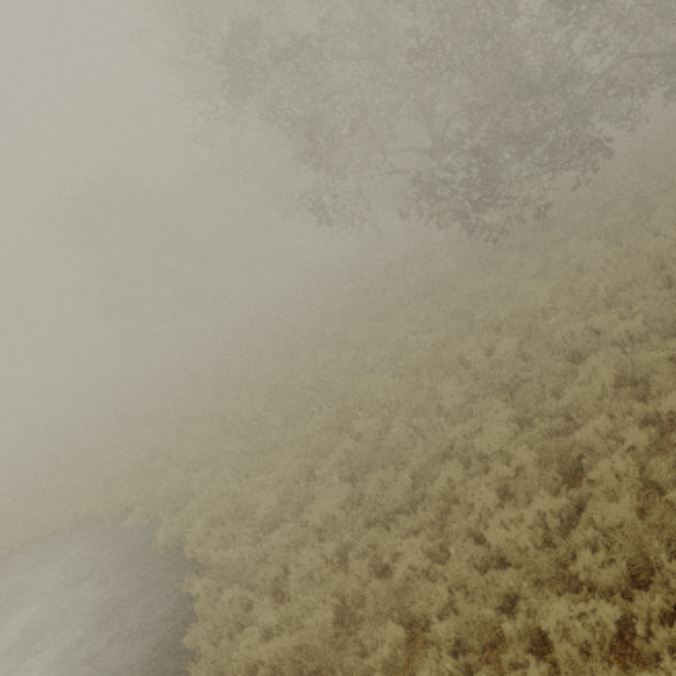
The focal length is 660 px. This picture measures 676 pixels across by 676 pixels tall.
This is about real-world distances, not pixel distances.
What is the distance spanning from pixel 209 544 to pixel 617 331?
308 inches

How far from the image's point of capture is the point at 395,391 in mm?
14644

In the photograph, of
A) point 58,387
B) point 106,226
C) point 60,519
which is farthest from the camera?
point 58,387

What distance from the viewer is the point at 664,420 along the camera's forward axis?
8.45 m

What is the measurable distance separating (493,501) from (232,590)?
13.8 ft

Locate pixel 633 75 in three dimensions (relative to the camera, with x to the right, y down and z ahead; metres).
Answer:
(10.28, -8.95, 23.47)

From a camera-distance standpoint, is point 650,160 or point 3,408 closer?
point 650,160

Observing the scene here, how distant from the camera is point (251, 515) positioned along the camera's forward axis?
12392 mm

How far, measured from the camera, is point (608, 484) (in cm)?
739

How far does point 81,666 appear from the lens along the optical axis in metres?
10.8

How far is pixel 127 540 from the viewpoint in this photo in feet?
50.9

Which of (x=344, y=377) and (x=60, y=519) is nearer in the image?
(x=344, y=377)

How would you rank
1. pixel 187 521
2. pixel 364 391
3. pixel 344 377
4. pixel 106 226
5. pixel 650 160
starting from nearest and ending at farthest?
pixel 187 521 < pixel 364 391 < pixel 344 377 < pixel 650 160 < pixel 106 226

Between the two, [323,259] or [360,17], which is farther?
[323,259]

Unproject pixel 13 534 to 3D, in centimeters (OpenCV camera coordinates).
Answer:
(-979, 603, 2004)

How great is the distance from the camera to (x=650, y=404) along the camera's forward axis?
8829 millimetres

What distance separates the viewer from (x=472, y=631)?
6557 millimetres

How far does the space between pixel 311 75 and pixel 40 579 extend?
17192mm

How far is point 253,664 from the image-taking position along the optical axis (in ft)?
26.1

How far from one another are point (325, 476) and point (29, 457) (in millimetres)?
23922

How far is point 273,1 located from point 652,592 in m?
25.0

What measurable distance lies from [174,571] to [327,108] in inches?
638
